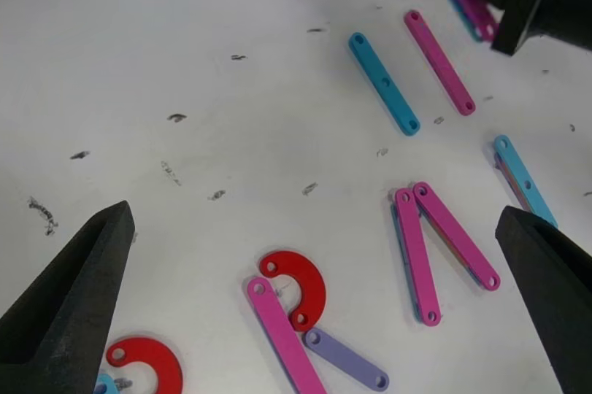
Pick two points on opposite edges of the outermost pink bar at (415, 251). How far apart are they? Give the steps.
True size ≈ 13.1 cm
Endpoints: (402, 189), (431, 325)
Size in the image = √((431 - 402)² + (325 - 189)²) = 139 px
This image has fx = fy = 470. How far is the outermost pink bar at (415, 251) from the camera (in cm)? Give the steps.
Distance from the camera = focal length · true size / size in the image = 470 · 13.1 / 139 = 44.3 cm
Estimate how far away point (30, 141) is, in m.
0.367
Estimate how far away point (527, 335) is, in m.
0.473
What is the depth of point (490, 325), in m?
0.462
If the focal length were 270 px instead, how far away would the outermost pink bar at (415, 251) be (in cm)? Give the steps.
Distance from the camera = focal length · true size / size in the image = 270 · 13.1 / 139 = 25.4 cm
